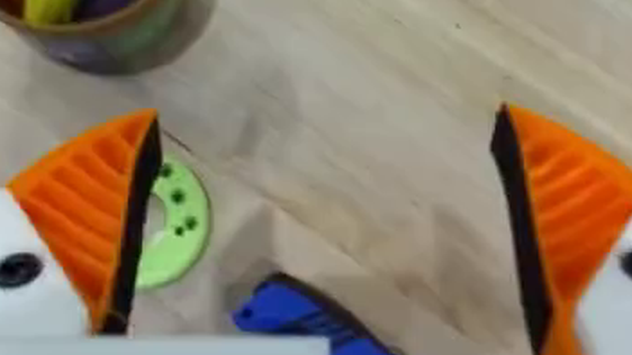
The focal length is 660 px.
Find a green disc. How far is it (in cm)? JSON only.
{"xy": [173, 245], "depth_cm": 42.3}
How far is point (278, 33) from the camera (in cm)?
49.3
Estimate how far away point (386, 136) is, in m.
0.480
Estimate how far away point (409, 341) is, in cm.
44.1
